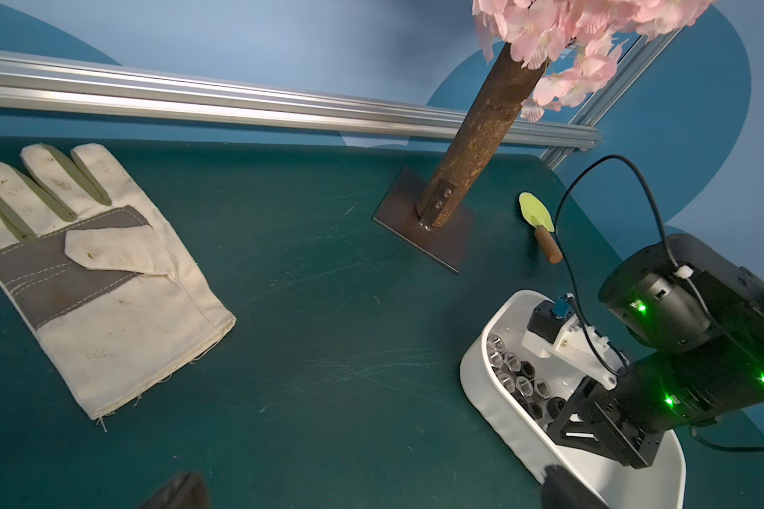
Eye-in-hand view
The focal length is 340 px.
Please provide the x, y, z coordinates, in inches, of the glove in a frame centered at the closed fingertips of the gripper and aligned with the camera (x right, y down, z forward).
[-9.6, -2.3, 7.9]
